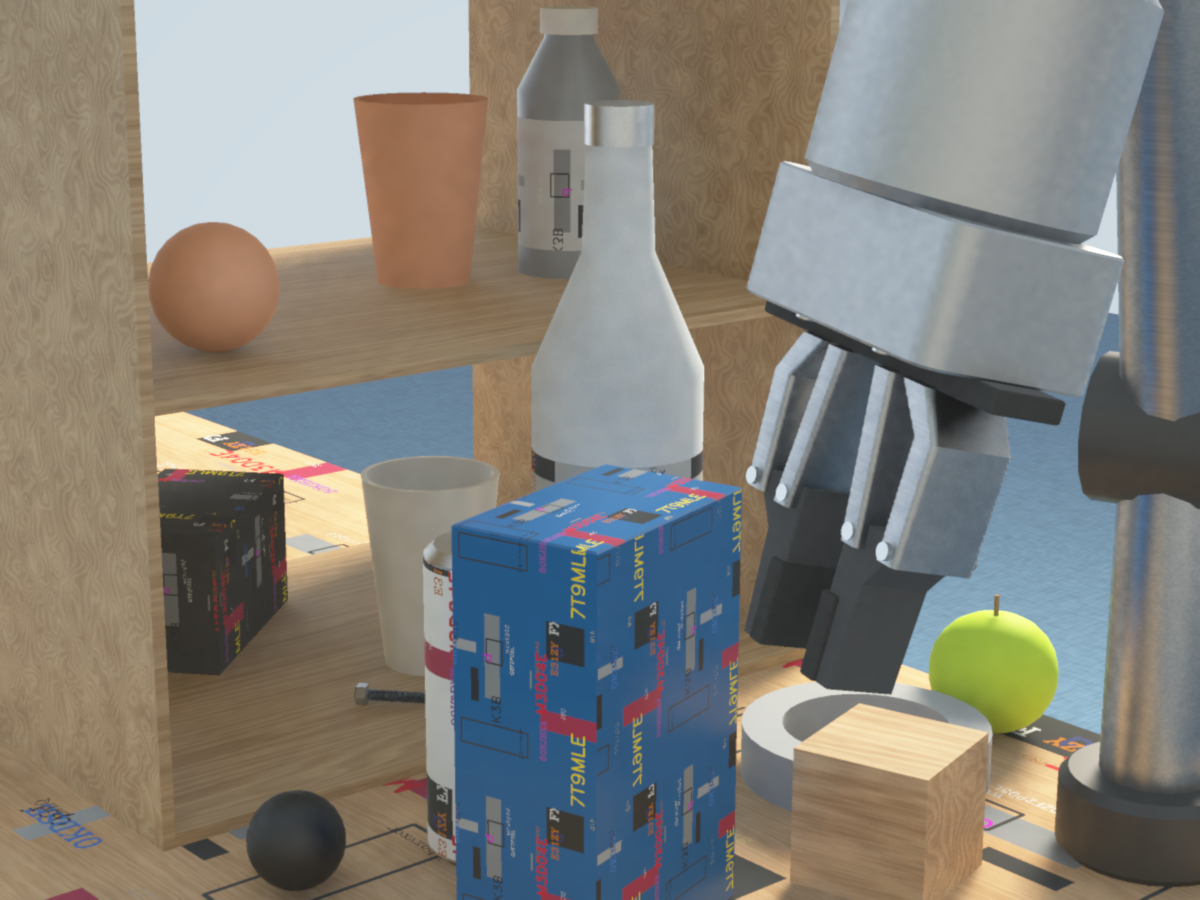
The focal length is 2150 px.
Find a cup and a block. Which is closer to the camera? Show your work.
Cup: at (422, 183), depth ≈ 108.1 cm
Block: at (888, 806), depth ≈ 84.0 cm
Compare the depths: 84.0 < 108.1
Closer: block
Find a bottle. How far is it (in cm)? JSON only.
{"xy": [557, 139], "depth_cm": 111.1}
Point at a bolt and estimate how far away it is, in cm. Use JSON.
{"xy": [385, 695], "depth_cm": 104.3}
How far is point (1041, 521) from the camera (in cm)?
417.6
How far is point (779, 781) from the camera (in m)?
0.942
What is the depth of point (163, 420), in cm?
162.7
